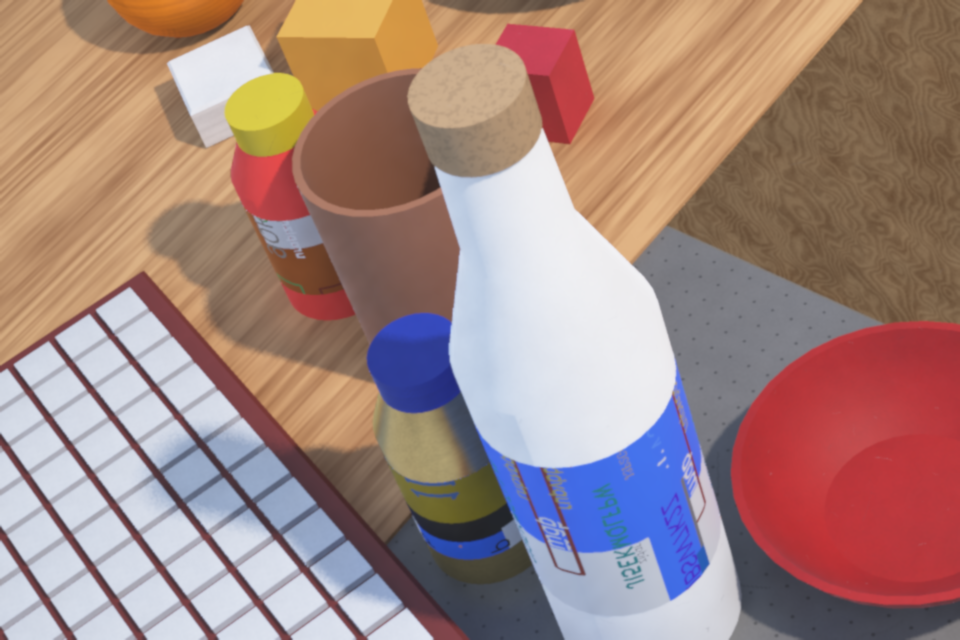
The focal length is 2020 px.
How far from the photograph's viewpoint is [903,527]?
2.129 feet

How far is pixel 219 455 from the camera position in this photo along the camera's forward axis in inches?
28.58

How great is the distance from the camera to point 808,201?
54.86 inches

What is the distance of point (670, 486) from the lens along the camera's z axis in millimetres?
579

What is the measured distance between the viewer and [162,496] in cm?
72.0

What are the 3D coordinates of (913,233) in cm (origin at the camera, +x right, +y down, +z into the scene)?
(28.6, -5.7, 133.2)

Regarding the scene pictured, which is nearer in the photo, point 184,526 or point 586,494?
point 586,494

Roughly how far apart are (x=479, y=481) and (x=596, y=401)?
112 millimetres

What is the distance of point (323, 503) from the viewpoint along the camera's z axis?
0.70m

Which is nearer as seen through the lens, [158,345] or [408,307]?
[408,307]

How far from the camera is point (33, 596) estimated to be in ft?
2.31

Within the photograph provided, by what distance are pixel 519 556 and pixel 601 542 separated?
0.316 feet

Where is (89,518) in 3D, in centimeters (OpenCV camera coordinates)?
(-14.0, 7.1, 72.3)

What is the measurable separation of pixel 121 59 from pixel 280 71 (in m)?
0.09

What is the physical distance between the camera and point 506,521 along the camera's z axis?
0.66 meters

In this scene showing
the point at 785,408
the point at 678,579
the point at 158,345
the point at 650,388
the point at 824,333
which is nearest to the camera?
the point at 650,388
